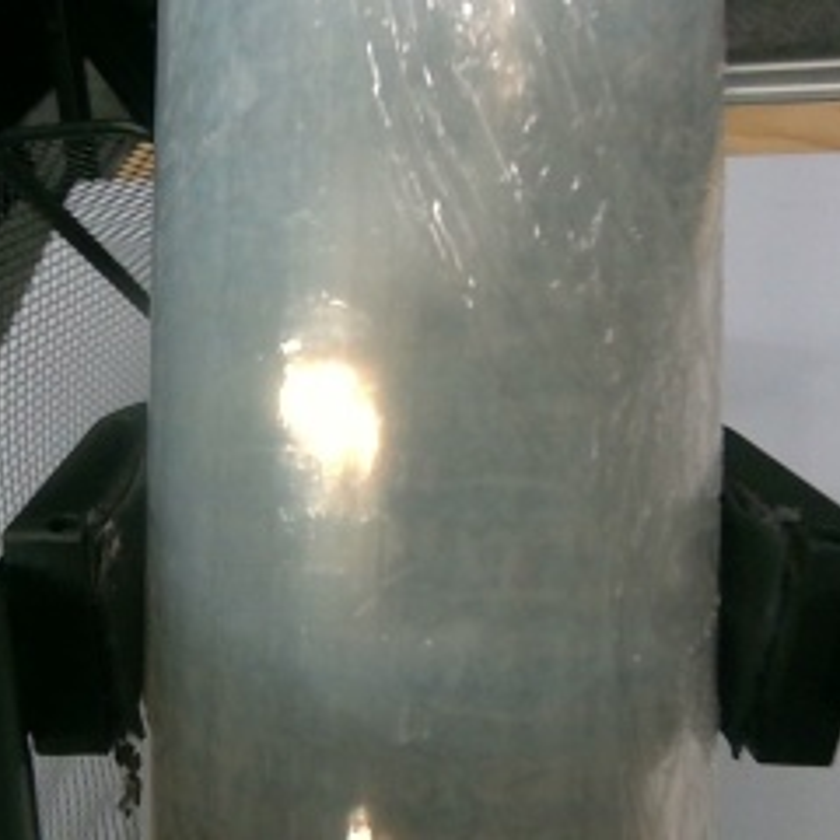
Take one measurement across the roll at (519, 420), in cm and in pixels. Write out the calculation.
Physical size ≈ 5.5 cm
Edges: (153, 417), (720, 422)
Apparent size = √((720 − 153)² + (422 − 417)²) = 567 px
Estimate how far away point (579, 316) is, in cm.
6.5
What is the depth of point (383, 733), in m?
0.06
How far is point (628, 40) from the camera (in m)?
0.06
